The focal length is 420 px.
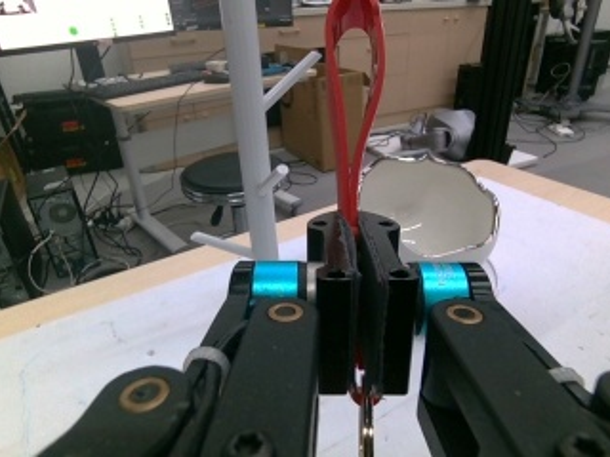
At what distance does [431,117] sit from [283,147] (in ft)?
3.136

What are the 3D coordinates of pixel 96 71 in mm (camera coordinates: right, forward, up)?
(-776, 1537, 585)

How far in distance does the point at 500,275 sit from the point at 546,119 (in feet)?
10.935

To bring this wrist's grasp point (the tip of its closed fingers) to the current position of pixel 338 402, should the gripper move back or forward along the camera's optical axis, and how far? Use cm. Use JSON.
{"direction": "forward", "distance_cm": 17.6}

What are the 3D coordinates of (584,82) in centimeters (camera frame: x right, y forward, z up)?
(229.3, 334.5, 119.7)

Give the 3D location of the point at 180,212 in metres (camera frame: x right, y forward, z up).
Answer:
(-0.603, 2.008, 0.078)

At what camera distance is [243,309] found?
82mm

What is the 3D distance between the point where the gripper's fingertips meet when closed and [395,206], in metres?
0.313

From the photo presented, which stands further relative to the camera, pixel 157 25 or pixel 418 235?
pixel 157 25

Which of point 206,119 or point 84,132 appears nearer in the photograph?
point 206,119

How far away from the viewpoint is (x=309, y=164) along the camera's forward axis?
2.489 m

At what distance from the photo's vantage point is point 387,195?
407 mm

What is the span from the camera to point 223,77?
4.909ft

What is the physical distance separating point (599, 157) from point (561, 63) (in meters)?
1.300

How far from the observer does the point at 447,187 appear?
0.401 meters

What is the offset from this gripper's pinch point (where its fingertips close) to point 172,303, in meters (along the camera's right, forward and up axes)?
(-0.137, 0.281, -0.064)

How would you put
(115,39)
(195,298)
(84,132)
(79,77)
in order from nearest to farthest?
1. (195,298)
2. (115,39)
3. (79,77)
4. (84,132)

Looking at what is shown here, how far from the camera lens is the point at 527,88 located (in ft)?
11.711

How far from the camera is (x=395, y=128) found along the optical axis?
3.003 metres

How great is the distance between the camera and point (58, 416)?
291 mm

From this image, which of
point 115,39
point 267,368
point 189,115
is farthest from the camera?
point 189,115

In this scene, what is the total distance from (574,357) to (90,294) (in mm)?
456

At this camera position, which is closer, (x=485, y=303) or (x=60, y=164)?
(x=485, y=303)

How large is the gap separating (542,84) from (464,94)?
3.081 ft

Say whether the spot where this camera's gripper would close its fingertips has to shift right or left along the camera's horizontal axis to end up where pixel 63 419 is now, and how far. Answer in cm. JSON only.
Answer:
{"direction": "left", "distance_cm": 17.9}

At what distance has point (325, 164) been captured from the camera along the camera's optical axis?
7.724 feet

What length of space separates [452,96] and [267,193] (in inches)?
132.07
